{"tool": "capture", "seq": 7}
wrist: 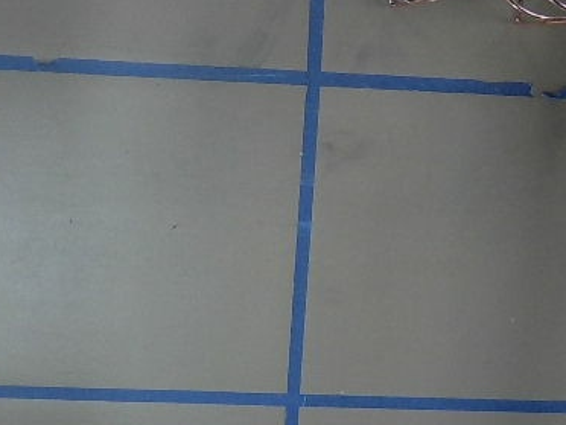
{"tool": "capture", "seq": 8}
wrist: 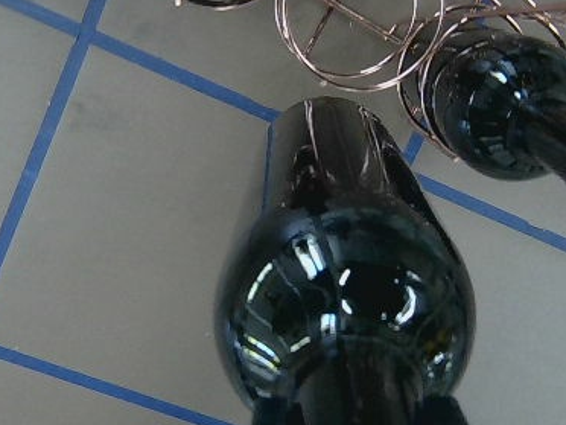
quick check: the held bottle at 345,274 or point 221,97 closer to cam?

the held bottle at 345,274

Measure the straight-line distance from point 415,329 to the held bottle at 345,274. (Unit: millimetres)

approximately 22mm

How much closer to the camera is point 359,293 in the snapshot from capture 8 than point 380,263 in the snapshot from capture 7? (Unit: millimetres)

339mm

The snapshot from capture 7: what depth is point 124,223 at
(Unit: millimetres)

approximately 502mm

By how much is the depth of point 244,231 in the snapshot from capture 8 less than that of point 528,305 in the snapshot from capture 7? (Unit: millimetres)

315mm

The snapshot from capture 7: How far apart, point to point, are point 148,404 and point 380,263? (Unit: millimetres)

approximately 202mm

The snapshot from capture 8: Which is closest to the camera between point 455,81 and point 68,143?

point 455,81

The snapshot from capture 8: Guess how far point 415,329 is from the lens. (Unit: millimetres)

approximately 174mm

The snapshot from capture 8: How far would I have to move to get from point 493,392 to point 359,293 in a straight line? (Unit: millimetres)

approximately 441mm

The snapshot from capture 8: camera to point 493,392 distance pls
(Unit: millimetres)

approximately 568mm

